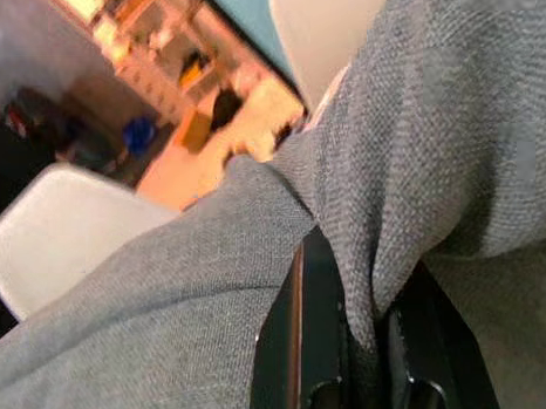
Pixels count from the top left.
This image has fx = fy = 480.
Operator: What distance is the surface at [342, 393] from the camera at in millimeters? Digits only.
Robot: 65
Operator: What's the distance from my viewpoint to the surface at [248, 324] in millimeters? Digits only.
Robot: 106
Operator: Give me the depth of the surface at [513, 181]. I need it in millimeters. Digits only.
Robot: 66
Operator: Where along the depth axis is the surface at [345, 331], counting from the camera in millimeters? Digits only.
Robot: 73
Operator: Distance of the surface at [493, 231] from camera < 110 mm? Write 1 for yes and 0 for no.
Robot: 1
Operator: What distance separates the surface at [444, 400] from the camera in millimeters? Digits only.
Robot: 64
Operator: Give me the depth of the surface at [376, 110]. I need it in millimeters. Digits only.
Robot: 68
